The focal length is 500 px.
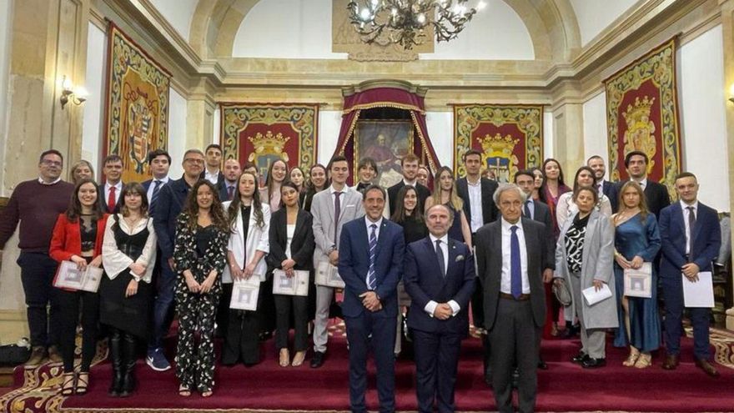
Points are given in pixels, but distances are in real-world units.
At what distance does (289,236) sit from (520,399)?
1944 mm

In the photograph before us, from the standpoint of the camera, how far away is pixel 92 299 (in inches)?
134

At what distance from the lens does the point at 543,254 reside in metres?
3.36

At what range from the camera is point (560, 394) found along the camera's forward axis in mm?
3662

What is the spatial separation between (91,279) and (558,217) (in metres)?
3.73

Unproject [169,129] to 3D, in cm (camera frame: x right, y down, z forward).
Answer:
(-335, -130, 846)

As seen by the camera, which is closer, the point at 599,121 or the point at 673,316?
the point at 673,316

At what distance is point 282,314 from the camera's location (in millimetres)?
3758

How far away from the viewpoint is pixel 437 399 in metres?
3.28

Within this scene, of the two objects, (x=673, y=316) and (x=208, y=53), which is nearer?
(x=673, y=316)

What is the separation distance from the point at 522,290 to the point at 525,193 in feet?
4.39

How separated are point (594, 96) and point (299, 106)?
17.8 feet

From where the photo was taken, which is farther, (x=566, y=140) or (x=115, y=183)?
(x=566, y=140)

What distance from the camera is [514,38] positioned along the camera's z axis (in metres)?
9.94

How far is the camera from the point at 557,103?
9.55 metres

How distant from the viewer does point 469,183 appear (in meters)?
4.41

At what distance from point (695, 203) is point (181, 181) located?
406 centimetres

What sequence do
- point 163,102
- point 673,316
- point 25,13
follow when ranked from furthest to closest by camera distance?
point 163,102 → point 25,13 → point 673,316

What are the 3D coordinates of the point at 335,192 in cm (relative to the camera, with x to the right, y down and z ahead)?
(-24, -11, 389)

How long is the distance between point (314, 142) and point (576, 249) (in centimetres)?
656

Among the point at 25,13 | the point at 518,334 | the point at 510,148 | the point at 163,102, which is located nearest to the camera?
the point at 518,334

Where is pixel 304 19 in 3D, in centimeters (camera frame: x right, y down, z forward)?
(-125, -372, 991)

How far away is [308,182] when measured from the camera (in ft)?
16.3
